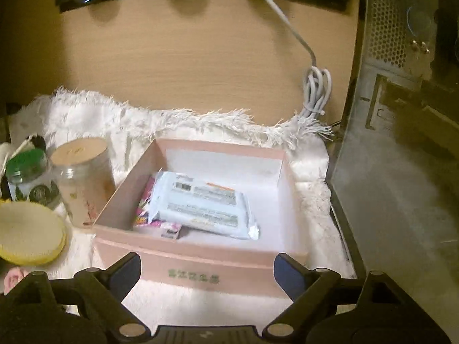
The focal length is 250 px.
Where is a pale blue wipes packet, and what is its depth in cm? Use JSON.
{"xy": [203, 201], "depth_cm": 30.9}
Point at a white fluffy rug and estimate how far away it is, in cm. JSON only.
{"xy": [95, 121], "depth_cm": 38.1}
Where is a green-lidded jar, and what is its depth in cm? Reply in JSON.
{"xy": [28, 178], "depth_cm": 27.8}
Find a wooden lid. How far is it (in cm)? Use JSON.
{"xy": [80, 151], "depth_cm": 26.1}
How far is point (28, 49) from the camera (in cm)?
34.8
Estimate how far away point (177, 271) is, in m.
0.231
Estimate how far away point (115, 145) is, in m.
0.387
